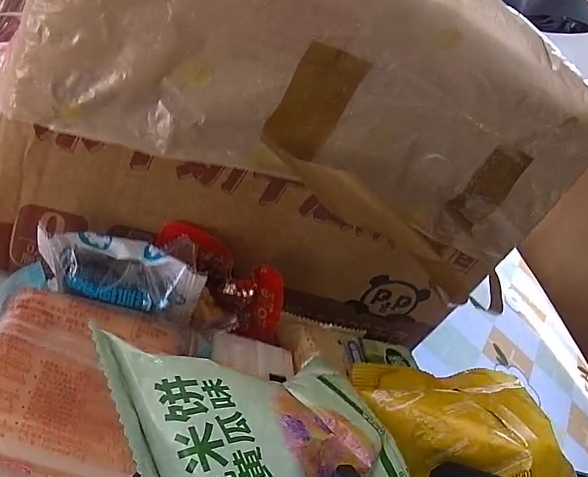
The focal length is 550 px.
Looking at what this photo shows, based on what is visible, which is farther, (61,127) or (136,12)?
(61,127)

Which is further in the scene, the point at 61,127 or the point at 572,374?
the point at 572,374

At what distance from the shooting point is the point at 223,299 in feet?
0.918

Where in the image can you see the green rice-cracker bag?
[248,472]

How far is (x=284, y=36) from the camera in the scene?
21.1 cm

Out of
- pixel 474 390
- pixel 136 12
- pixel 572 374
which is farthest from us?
pixel 572 374

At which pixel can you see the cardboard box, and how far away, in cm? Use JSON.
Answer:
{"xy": [257, 91], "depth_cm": 22.4}

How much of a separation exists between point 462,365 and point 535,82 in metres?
0.214

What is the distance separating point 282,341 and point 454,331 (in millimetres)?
174

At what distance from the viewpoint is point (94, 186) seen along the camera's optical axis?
0.794ft

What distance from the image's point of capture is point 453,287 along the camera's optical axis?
0.335 meters

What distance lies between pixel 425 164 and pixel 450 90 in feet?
0.134

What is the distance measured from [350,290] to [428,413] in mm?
109

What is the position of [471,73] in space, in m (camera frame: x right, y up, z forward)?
(0.080, 0.077, 0.235)

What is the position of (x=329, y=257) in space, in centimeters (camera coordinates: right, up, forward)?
(1.9, -1.0, 29.8)

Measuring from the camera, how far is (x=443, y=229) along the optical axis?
29.6cm

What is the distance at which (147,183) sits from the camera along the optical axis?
0.247 m

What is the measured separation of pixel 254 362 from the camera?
0.847 feet

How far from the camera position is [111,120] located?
8.65 inches
